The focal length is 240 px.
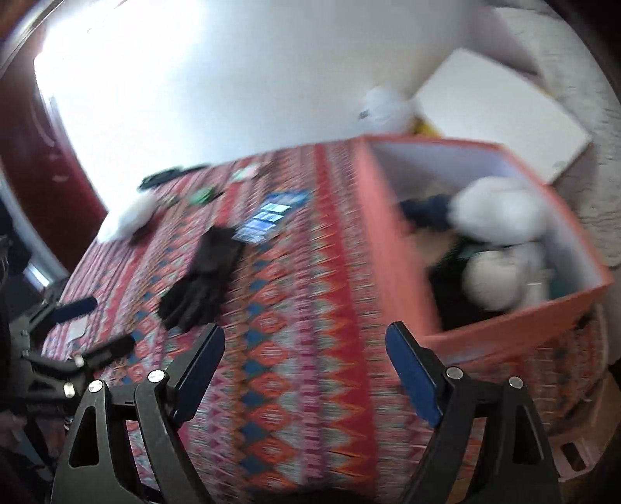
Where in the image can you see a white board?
(501,109)

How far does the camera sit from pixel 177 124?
663 millimetres

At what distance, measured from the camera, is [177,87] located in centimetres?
56.1

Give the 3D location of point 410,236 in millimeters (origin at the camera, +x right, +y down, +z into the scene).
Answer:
(145, -37, 307)

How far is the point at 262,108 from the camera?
660 millimetres

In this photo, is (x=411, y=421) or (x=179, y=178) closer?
(x=411, y=421)

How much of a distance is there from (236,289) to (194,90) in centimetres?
72.0

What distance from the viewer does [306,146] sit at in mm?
679

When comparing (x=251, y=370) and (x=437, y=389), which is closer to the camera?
(x=437, y=389)

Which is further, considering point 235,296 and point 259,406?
point 235,296

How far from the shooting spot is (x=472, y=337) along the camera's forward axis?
0.126 m

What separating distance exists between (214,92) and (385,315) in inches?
32.12

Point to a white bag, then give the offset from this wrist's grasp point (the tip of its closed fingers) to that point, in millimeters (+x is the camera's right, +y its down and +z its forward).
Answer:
(384, 105), offset (234, -508, 442)

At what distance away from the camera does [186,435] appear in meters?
0.201

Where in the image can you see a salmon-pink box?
[392,252]

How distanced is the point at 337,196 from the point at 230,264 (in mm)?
241

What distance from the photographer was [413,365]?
0.080 meters

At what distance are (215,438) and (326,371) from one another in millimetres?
151

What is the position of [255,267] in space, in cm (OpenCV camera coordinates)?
(-7.8, 0.6, 36.3)

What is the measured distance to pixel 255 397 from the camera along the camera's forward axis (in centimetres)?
23.1
